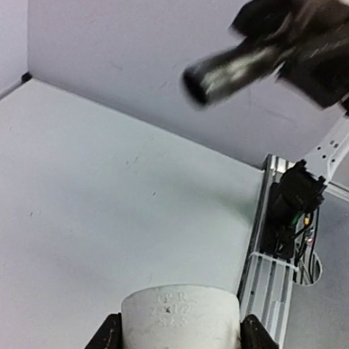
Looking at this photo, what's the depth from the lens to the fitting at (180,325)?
73 mm
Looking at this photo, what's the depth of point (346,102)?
173 mm
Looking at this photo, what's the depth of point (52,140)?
663 mm
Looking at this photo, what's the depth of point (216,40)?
616 mm
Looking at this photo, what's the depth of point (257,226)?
609 mm
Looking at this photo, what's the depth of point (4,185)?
547 mm
